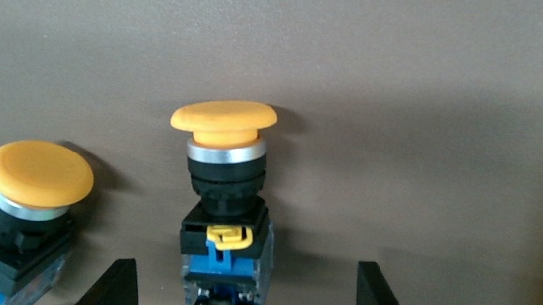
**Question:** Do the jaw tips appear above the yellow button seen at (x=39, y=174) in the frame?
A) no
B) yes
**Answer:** A

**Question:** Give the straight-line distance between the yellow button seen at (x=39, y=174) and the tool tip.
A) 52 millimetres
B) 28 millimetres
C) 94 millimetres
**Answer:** C

